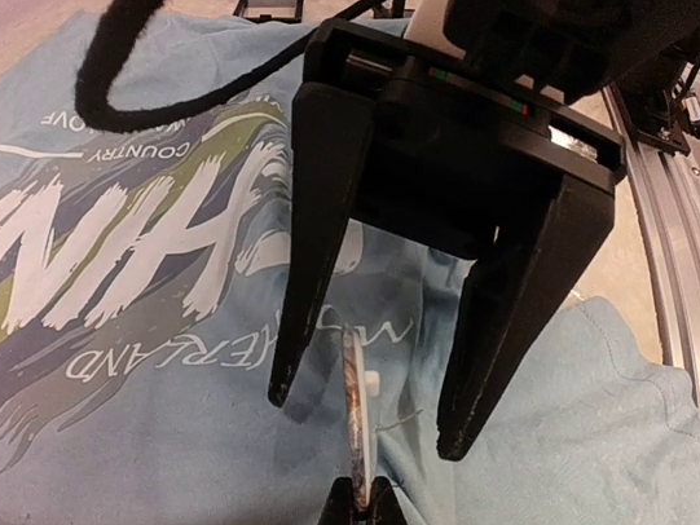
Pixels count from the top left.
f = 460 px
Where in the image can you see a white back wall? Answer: I can't tell, because I don't see any white back wall.
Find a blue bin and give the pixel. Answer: I can't find the blue bin in this picture.
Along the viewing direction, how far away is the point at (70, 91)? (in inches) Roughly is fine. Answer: 12 inches
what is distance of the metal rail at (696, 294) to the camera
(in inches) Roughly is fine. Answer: 9 inches
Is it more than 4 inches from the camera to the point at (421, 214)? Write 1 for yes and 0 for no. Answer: 1
